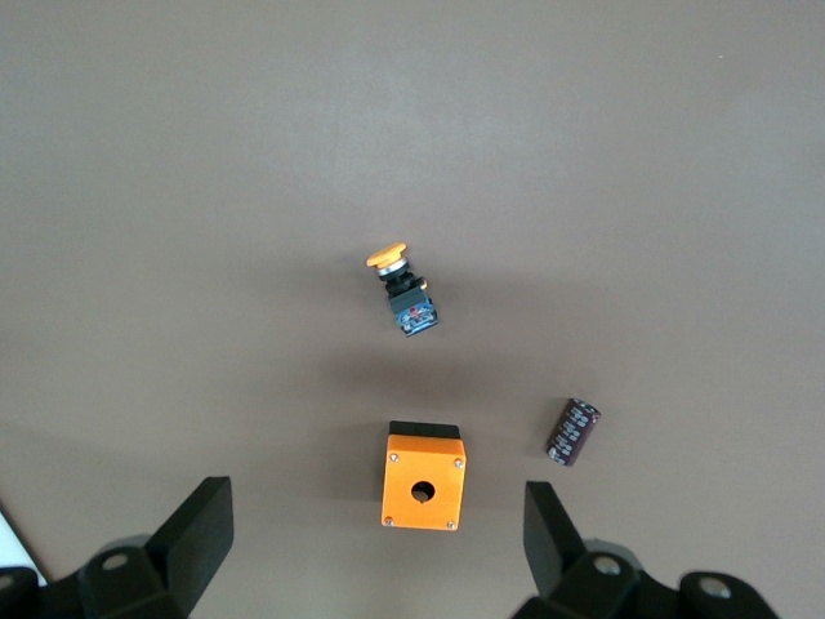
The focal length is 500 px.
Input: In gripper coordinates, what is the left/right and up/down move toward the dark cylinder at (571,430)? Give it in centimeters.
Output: 16.6 centimeters to the right and 9.3 centimeters down
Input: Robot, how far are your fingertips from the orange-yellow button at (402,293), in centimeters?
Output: 29.5 centimeters
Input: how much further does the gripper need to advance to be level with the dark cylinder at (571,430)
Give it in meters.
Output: 0.312 meters
